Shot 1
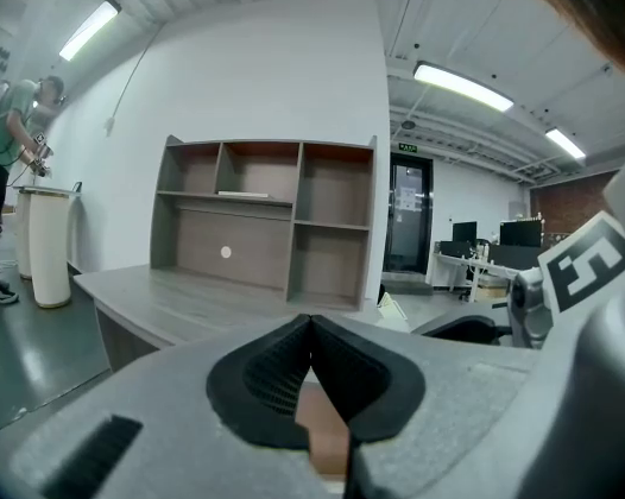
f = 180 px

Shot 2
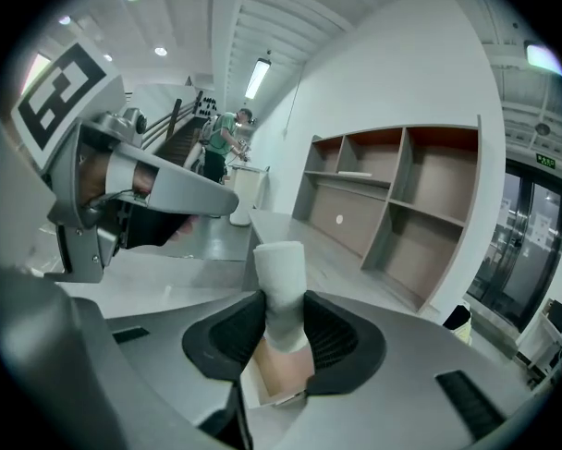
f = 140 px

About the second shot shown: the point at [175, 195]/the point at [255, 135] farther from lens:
The point at [255, 135].
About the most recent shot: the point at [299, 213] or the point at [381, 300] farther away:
The point at [299, 213].
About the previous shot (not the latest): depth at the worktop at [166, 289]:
0.494 m.
